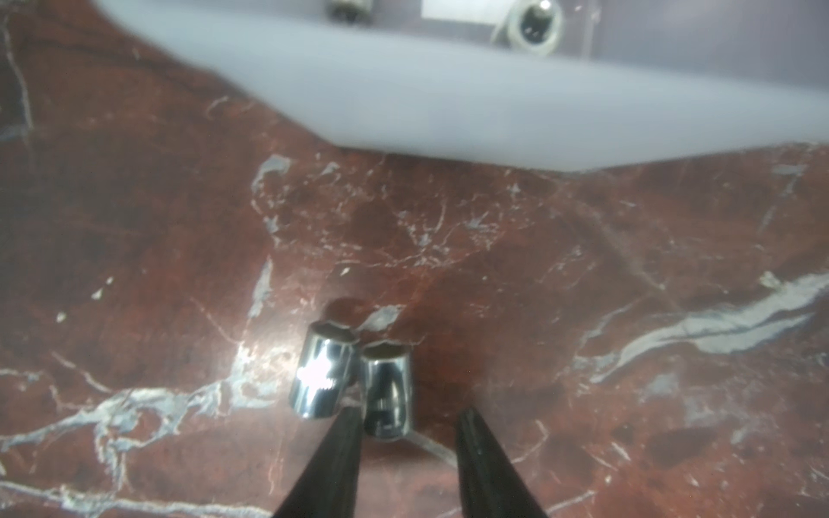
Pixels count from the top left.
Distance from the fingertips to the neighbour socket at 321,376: 3.2 cm.
